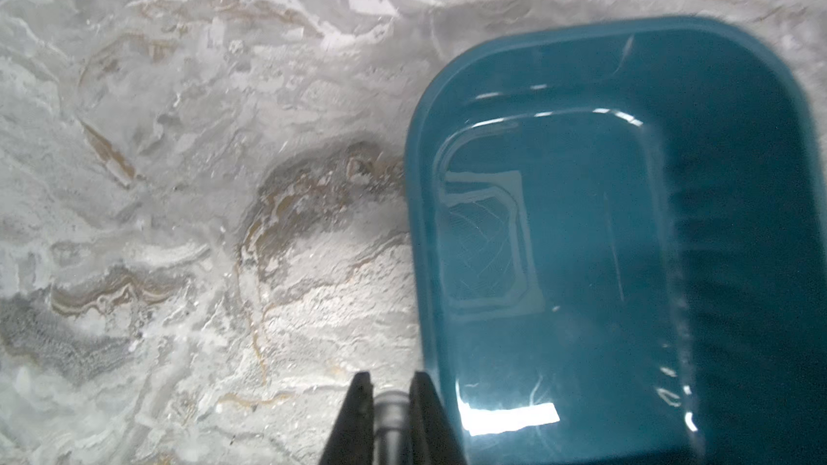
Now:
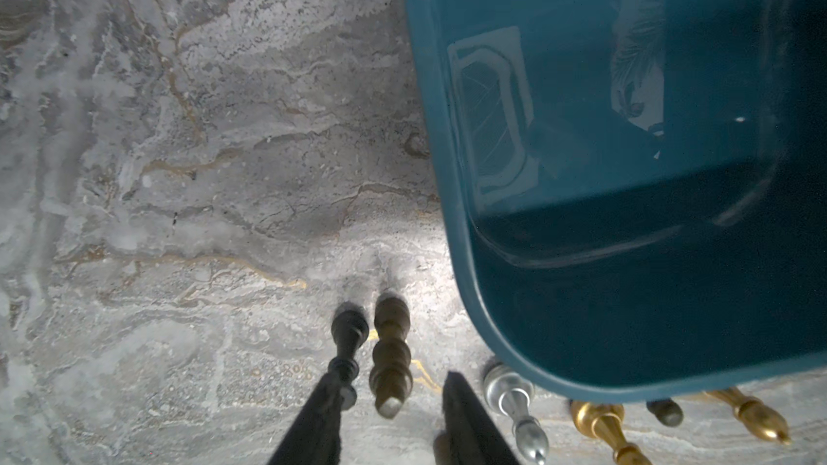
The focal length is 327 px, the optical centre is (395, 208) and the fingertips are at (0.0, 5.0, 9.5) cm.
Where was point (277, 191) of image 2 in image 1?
[314, 428]
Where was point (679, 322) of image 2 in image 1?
out of view
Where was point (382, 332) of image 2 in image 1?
out of view
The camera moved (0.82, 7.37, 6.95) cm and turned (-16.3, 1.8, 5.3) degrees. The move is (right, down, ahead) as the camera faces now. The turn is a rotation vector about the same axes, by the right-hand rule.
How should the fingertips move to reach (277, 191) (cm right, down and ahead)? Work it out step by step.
Match in image 1: (314, 428)
Lens distortion: small, but non-square pixels can throw off triangulation
Depth by eye ≈ 14.8 cm
Right of the camera = (x - centre x) · depth / focal length = (277 - 395) · 14.8 / 327 = -5.3 cm
Down from the camera = (y - centre y) · depth / focal length = (191 - 208) · 14.8 / 327 = -0.8 cm
From the fingertips = (right, down, depth) - fingertips = (-5.3, -0.8, 14.8) - (0.0, 5.0, 9.5) = (-5.3, -5.8, 5.3) cm
Would the fingertips close on that exact spot? no
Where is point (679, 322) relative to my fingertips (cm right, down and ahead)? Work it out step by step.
Match in image 1: out of view, so can't triangulate
Depth by eye ≈ 11.0 cm
Right of the camera ≈ 9.6 cm
Down from the camera ≈ 3.6 cm
From the fingertips = (right, down, depth) - fingertips = (9.6, 3.6, 11.0) - (0.0, 5.0, 9.5) = (9.6, -1.4, 1.5) cm
Would the fingertips close on that exact spot? no
